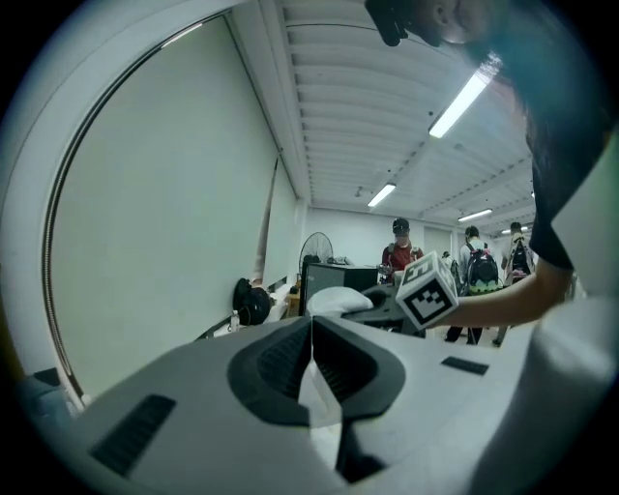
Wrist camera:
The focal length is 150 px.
Please tell me whether point 258,290 or point 305,329 is farther from the camera. Answer: point 258,290
Could you check which is nearer to the camera, point 250,136 or point 176,244? Answer: point 176,244
How far from the camera would you say point 423,289 is? Answer: 14.9 centimetres
Can you see whether point 351,179 or point 376,255 is farther from the camera? Answer: point 376,255
How far apart, point to point, are point 250,136 and point 376,255? Answer: 408.7 centimetres
